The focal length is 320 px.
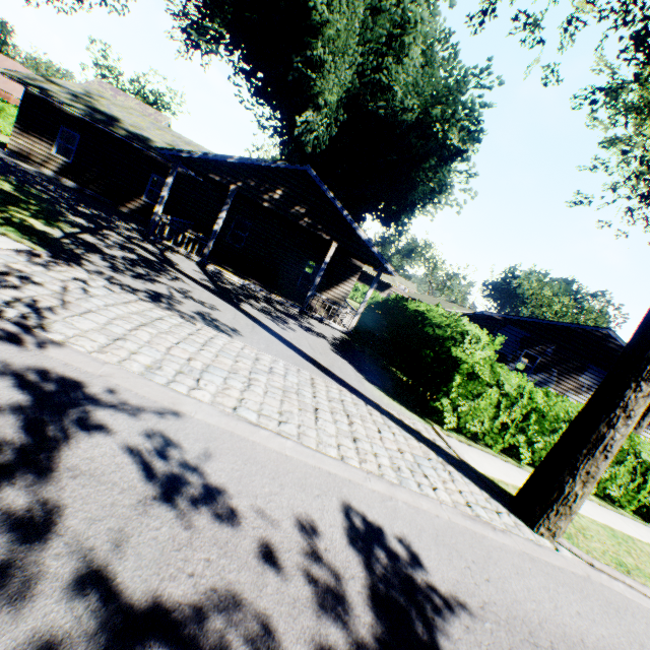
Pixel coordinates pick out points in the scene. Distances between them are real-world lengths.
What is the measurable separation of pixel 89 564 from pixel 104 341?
3406 mm

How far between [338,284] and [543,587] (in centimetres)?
1710

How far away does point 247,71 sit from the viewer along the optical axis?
29.6m

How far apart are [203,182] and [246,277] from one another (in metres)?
6.64

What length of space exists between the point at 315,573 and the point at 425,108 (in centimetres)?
2222

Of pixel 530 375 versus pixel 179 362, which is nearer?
pixel 179 362

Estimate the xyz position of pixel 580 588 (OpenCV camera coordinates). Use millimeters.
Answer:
(3822, 3944, 4863)

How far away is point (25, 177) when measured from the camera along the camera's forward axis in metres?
14.0

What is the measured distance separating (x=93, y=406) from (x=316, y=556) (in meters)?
2.84

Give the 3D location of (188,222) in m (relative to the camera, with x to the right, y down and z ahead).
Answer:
(-7.56, -5.65, 17.98)

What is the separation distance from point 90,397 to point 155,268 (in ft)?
25.0

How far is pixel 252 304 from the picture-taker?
1219 centimetres

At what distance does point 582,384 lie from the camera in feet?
65.0

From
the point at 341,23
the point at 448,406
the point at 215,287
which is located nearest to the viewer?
the point at 448,406

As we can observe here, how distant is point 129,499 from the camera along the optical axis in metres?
2.80

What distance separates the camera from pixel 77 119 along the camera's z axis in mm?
17359

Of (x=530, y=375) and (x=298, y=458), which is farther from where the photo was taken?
(x=530, y=375)

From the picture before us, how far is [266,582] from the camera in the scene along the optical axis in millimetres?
2697

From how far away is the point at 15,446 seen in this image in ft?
9.00

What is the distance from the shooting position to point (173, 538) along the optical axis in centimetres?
266

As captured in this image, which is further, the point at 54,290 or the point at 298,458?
the point at 54,290

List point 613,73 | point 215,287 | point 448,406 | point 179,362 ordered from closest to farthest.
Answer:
point 179,362 → point 448,406 → point 215,287 → point 613,73

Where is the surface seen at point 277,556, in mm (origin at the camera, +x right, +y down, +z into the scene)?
(-431, 2111, 2969)
